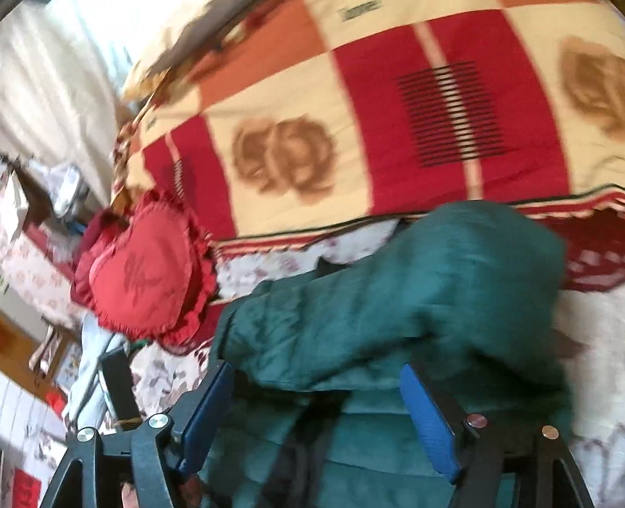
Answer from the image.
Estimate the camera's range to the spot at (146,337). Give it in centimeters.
approximately 58.7 cm
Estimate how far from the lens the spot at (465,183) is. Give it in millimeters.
approximately 296 mm
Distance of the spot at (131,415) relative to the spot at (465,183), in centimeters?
approximately 42.4 cm
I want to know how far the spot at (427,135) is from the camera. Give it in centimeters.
approximately 31.0 cm
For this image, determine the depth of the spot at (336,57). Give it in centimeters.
approximately 32.1 cm
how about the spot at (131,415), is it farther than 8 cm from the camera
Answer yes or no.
yes
